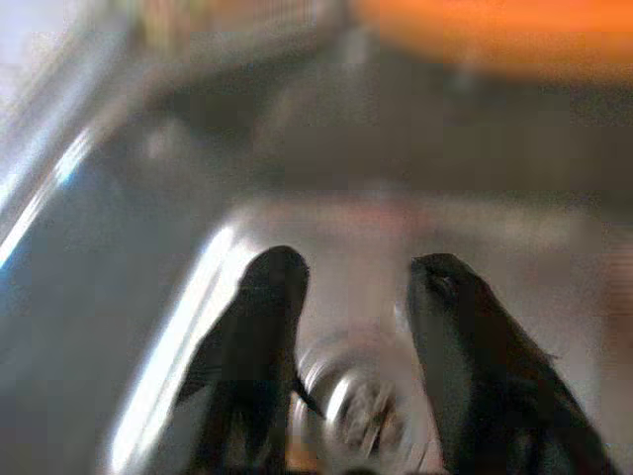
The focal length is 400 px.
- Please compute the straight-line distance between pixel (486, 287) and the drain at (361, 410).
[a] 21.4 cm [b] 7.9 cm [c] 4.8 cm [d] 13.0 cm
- [a] 21.4 cm
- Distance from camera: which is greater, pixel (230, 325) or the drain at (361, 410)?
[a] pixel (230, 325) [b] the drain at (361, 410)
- [b] the drain at (361, 410)
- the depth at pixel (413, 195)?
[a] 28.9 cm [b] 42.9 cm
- [a] 28.9 cm
